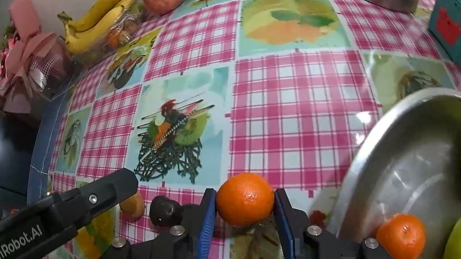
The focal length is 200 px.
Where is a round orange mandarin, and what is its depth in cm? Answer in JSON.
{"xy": [245, 199], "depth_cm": 10.6}
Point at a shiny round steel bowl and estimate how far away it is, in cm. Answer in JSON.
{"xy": [403, 161], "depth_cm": 11.0}
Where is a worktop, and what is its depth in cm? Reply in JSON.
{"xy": [301, 104], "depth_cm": 14.9}
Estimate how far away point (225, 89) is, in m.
0.175
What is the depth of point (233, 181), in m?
0.113
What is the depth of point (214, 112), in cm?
16.9
